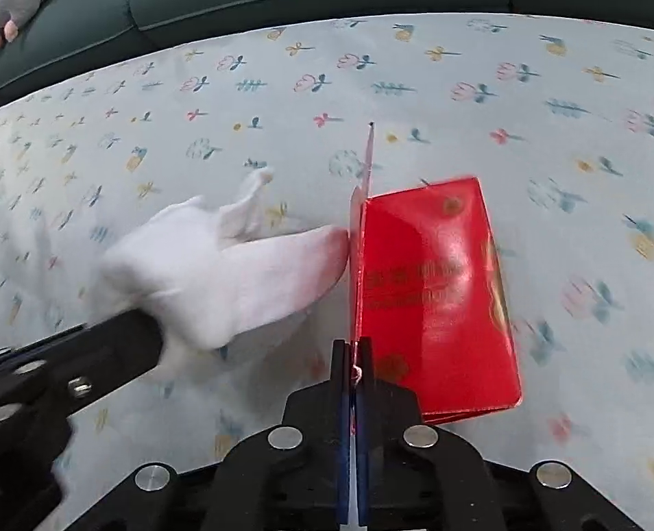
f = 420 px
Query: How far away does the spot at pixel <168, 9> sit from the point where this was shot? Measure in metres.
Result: 0.645 metres.
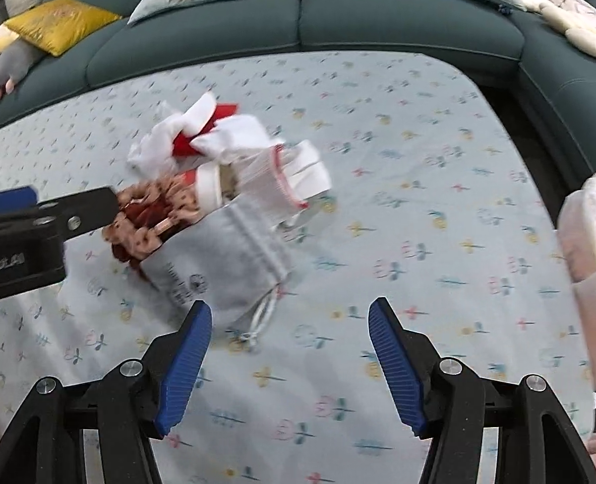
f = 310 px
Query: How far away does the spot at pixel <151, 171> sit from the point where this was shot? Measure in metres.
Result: 0.294 metres.
